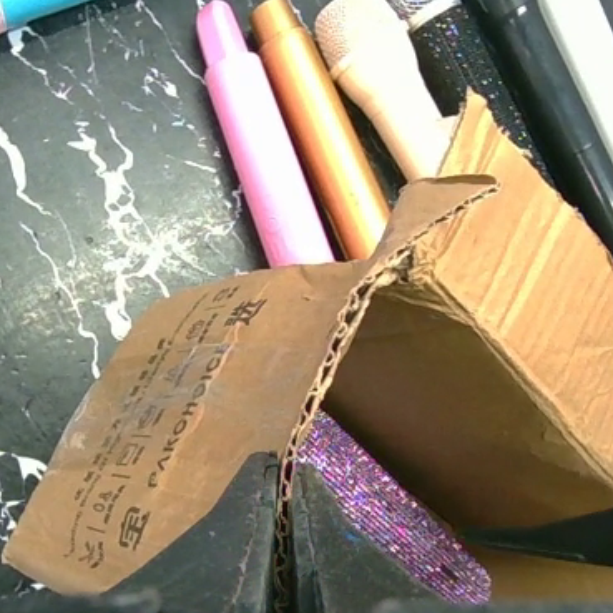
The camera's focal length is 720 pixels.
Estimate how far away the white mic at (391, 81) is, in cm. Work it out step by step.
Actual span: about 4.0 cm
Opposite edges: (358, 106), (417, 63)
Span in pixels = sqrt((417 - 358)^2 + (106 - 63)^2) = 73 px
Depth = focal length * actual span / span in pixels = 720 * 4.0 / 73 = 39.5 cm
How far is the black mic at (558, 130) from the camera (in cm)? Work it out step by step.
Actual span: about 3.5 cm
Opposite edges: (537, 141), (590, 115)
Span in pixels = sqrt((590 - 537)^2 + (141 - 115)^2) = 59 px
Depth = focal length * actual span / span in pixels = 720 * 3.5 / 59 = 42.7 cm
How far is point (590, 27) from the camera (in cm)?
44.2
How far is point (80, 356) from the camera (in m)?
0.37
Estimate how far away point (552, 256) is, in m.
0.24
